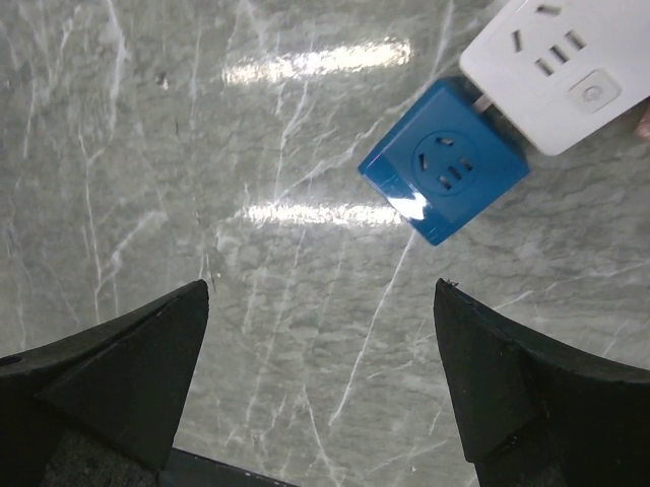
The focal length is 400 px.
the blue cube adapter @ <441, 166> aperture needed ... 2.3in
